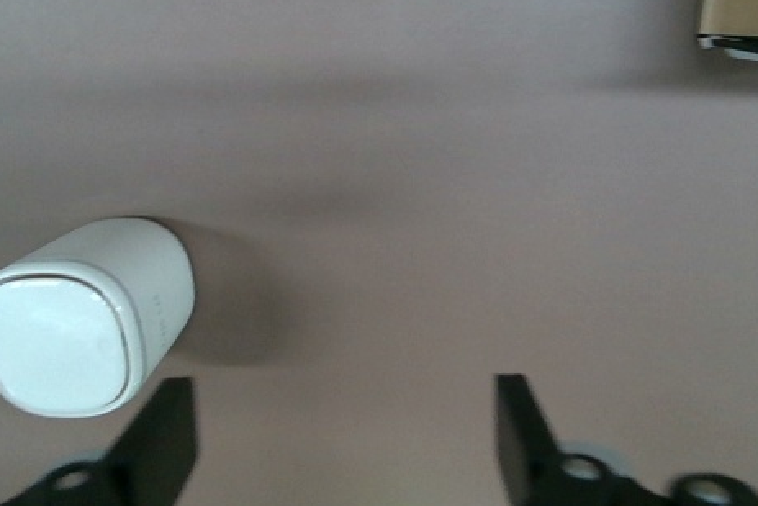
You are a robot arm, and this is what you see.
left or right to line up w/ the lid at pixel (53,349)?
left
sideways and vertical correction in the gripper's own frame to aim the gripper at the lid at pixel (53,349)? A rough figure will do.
25 centimetres left; 13 centimetres down
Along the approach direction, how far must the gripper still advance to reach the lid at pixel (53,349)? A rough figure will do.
31 centimetres
